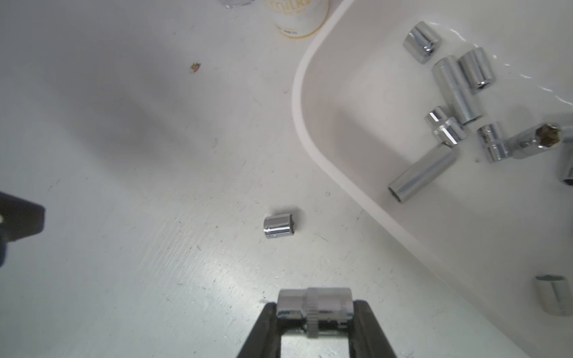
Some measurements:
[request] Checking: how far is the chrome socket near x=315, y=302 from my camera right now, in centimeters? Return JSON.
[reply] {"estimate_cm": 9}
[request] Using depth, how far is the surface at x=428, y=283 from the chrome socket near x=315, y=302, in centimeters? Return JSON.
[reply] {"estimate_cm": 12}
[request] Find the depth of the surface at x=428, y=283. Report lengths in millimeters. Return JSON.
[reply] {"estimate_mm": 163}
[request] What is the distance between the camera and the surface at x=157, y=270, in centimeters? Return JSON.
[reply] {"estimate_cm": 20}
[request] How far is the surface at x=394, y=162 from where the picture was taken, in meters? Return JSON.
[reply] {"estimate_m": 0.18}
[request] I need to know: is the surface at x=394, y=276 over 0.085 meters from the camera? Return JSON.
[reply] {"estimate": true}
